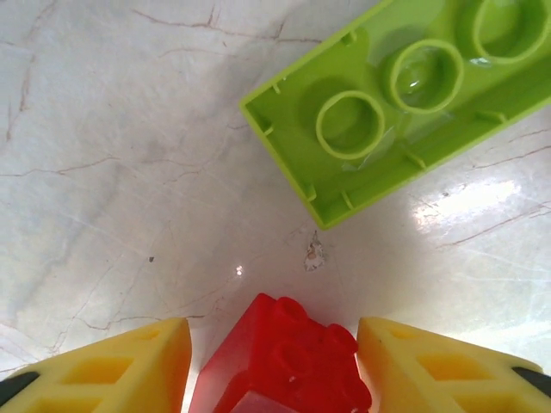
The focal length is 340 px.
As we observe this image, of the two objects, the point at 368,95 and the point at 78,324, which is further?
the point at 78,324

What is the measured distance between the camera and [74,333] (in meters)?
0.103

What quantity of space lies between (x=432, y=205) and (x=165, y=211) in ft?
0.220

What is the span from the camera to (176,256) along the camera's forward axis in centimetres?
9.1

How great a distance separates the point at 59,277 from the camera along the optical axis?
96 mm

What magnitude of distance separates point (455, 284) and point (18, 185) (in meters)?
0.118

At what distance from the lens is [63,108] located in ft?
0.258

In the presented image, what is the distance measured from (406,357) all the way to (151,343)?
54 mm

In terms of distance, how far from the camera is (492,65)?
0.063 metres

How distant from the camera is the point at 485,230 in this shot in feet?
0.278

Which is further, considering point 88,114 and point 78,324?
point 78,324

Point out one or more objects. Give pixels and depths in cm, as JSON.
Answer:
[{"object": "lime brick", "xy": [405, 95], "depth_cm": 6.8}, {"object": "lime lego", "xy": [387, 95], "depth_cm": 6.5}, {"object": "red lego", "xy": [280, 374], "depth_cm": 6.8}]

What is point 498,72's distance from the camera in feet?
0.208

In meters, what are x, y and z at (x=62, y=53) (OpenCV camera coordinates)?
(-0.046, -0.034, 0.074)

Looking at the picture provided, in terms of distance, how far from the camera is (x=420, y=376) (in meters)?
0.060

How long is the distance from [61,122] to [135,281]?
45 millimetres

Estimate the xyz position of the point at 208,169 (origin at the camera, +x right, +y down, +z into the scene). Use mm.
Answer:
(-15, -9, 82)
